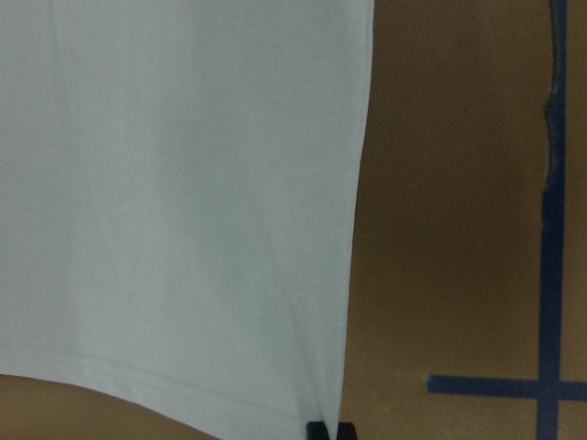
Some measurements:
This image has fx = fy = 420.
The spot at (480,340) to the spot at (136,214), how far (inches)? 7.9 in.
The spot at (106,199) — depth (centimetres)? 25.2 cm.
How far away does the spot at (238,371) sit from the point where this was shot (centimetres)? 23.4 cm.
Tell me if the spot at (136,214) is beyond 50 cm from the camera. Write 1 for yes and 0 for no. 0
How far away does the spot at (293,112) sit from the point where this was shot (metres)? 0.223 m.
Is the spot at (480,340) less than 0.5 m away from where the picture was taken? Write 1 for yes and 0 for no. 1
